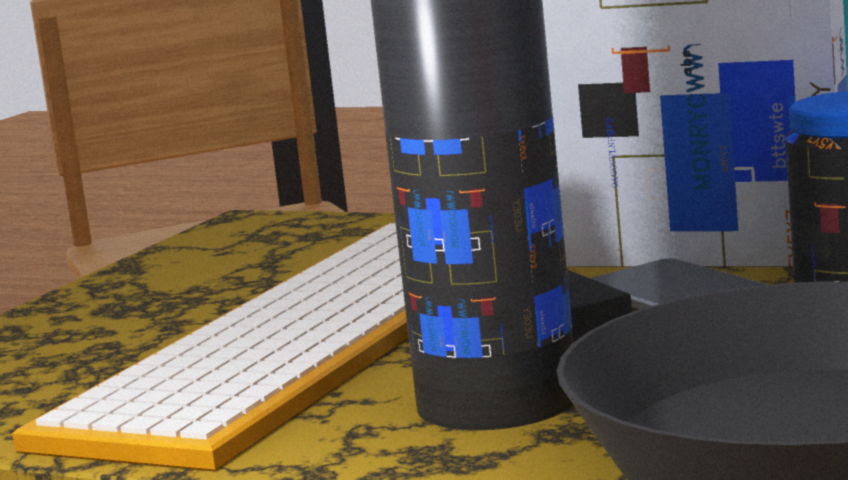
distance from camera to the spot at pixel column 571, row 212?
Approx. 121.8 cm.
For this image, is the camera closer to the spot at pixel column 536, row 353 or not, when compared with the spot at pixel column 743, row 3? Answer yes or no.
Yes.
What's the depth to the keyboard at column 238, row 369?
Approx. 103.0 cm.
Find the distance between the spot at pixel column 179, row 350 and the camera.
Approx. 107.8 cm.
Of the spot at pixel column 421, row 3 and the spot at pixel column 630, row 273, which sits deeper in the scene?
The spot at pixel column 630, row 273.
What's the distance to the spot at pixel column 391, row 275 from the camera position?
Approx. 119.3 cm.
